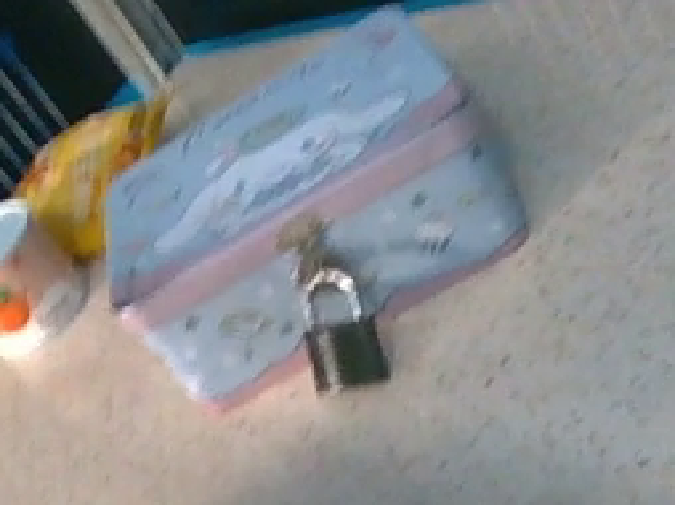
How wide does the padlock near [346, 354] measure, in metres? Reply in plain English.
Edge to edge, the padlock near [346, 354] spans 0.029 m.
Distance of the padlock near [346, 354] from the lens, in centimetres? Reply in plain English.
The padlock near [346, 354] has a depth from the camera of 43.7 cm.
